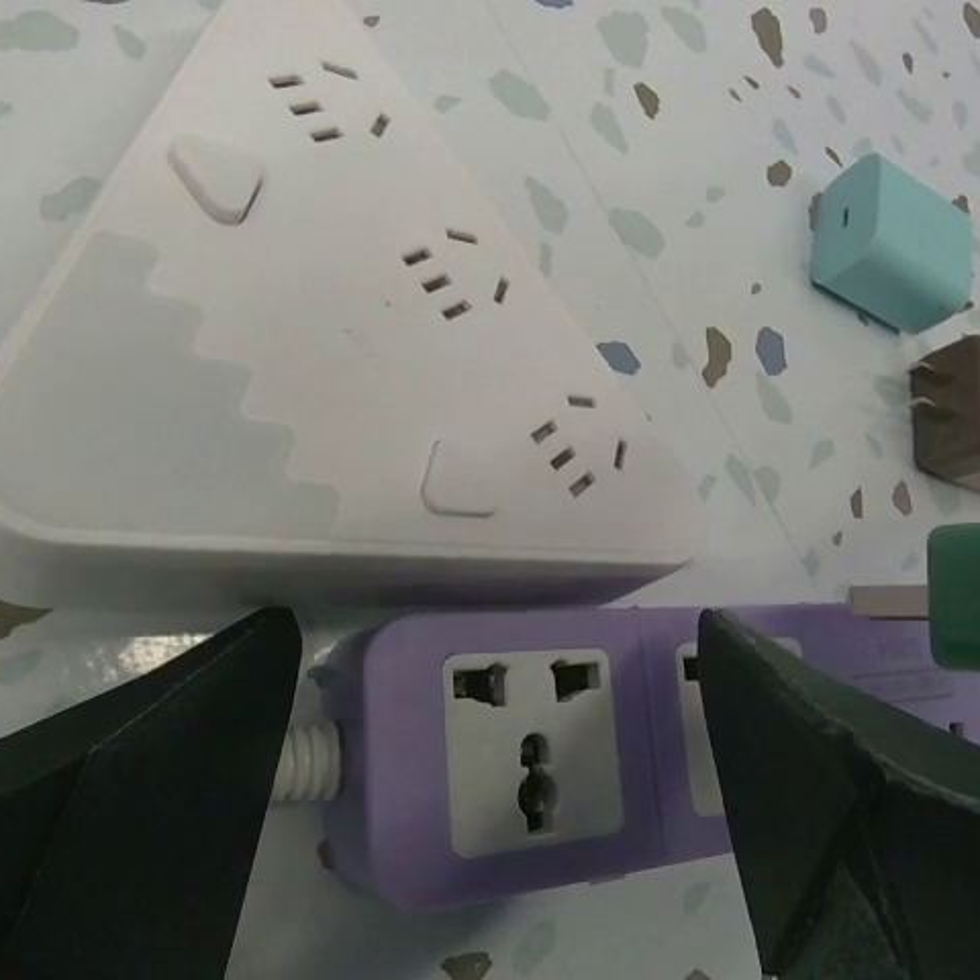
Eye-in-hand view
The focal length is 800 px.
1. Compared to the teal plug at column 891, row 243, does the purple power strip lie to the left or the right in this wrist-camera image?
left
2. If the robot picked up the teal plug and carried it over to the purple power strip, would it move up or down in the image?
down
3. to bring the teal plug to the purple power strip, closer to camera or farther from camera?
closer
